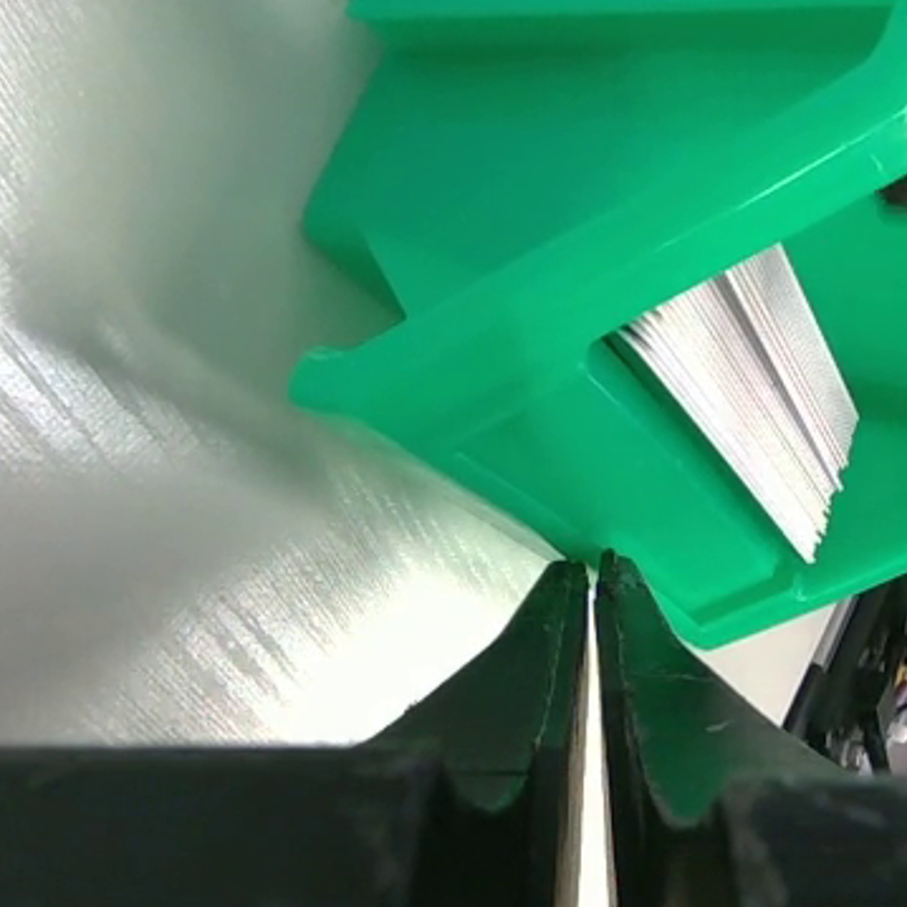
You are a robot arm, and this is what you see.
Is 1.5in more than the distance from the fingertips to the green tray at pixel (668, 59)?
no
